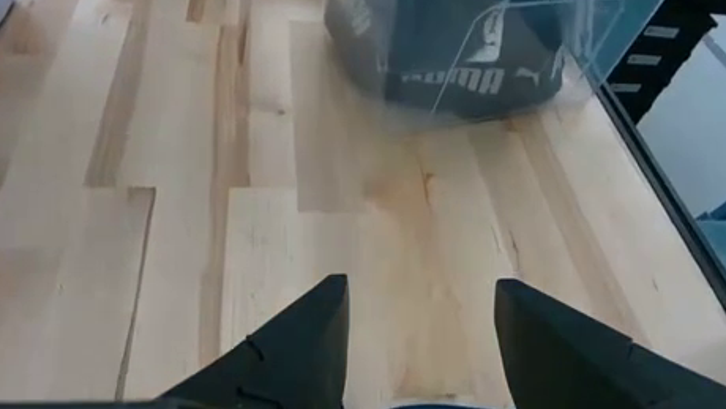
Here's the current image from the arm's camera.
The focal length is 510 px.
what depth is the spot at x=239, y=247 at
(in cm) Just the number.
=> 34.6
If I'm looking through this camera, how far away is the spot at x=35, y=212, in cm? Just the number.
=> 33.8
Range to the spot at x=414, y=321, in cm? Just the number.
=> 33.1
